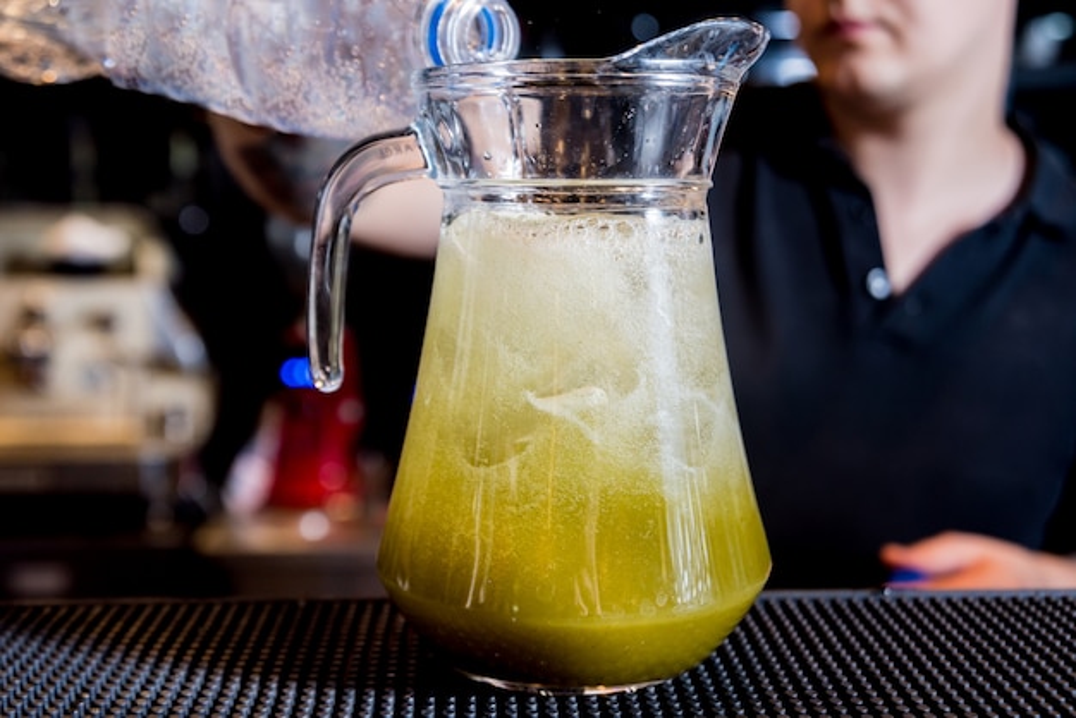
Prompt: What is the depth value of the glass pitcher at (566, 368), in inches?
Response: It's 23.9 inches away.

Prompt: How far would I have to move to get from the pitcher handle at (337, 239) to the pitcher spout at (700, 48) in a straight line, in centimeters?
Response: Straight line: 14.4 centimeters.

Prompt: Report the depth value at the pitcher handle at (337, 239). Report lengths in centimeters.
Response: Its depth is about 65.9 centimeters.

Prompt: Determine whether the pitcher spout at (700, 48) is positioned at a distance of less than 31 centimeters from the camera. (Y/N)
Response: N

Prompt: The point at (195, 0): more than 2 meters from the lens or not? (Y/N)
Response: N

